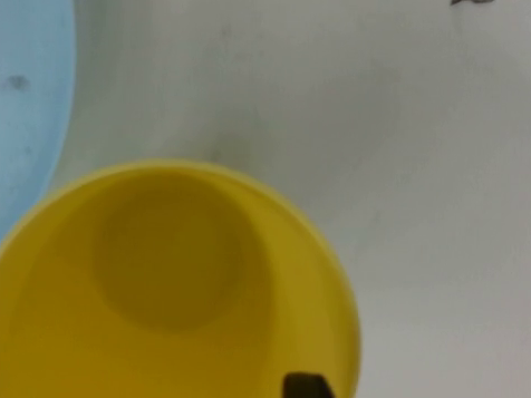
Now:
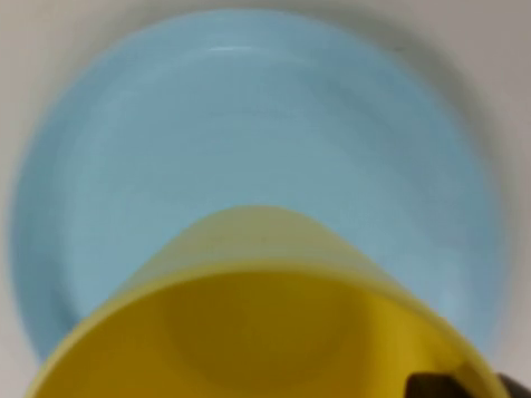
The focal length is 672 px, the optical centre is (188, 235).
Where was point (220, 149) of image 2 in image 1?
out of view
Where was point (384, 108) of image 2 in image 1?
out of view
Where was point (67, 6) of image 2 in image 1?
out of view
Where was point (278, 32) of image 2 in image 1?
out of view
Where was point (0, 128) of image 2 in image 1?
out of view
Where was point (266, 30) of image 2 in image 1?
out of view
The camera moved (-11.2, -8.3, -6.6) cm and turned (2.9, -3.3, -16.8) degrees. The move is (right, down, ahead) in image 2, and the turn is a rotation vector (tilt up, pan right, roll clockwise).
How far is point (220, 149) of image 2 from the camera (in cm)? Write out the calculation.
Match in image 1: out of view, so can't triangulate
Estimated depth ≈ 29.4 cm
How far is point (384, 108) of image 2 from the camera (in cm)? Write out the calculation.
Match in image 1: out of view, so can't triangulate
Estimated depth ≈ 29.0 cm
